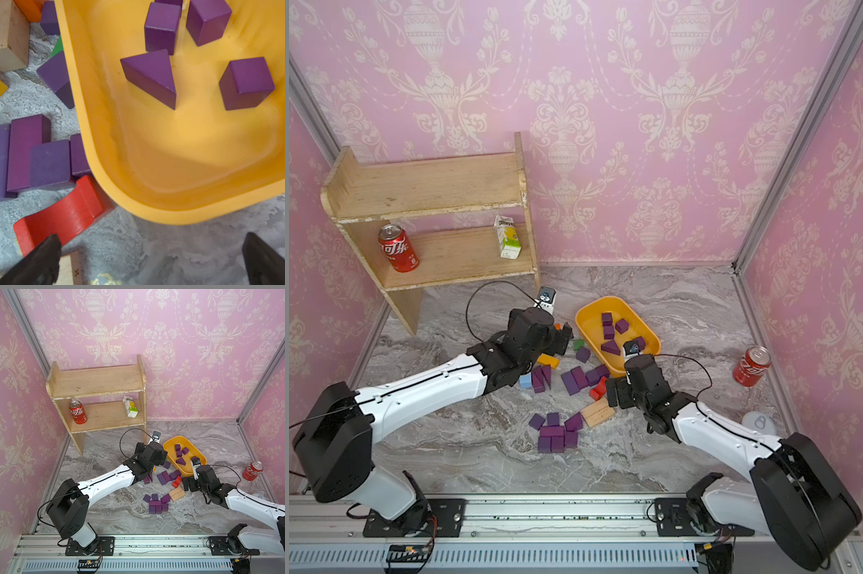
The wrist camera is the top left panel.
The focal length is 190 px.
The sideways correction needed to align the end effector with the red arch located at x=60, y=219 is 7 centimeters to the left.
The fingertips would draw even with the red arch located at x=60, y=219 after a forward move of 4 centimeters.
